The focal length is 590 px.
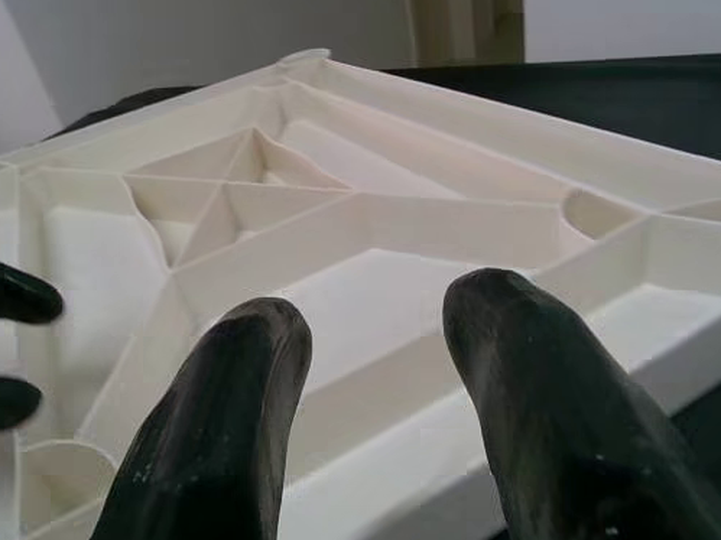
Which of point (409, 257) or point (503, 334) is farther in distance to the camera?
point (409, 257)

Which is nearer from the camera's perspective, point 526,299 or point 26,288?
point 526,299

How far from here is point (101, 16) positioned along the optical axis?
2.609 ft

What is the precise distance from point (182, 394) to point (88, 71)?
0.88 m

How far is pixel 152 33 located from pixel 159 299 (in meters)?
0.72

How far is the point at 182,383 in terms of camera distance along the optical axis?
70 millimetres

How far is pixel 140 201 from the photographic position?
330 millimetres

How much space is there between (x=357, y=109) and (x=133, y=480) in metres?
0.35

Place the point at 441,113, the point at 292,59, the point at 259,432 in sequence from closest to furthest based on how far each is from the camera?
the point at 259,432
the point at 441,113
the point at 292,59

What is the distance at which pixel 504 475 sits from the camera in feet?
0.24

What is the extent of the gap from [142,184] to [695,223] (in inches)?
10.56

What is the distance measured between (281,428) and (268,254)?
6.85 inches

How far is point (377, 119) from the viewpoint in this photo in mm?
366

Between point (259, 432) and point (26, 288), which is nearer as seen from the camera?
point (259, 432)

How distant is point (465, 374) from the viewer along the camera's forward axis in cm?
9.3

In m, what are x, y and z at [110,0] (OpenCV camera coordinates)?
(-0.350, -0.377, 0.794)

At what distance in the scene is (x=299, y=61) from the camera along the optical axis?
0.45 meters

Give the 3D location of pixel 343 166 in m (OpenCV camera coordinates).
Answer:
(-0.011, -0.062, 0.351)

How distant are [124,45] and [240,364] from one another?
0.87 metres

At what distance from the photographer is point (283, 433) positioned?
79mm

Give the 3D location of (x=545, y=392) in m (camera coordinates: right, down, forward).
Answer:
(0.021, 0.014, 0.067)

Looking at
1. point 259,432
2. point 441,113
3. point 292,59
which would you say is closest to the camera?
point 259,432

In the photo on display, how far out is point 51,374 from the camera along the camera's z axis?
8.54 inches
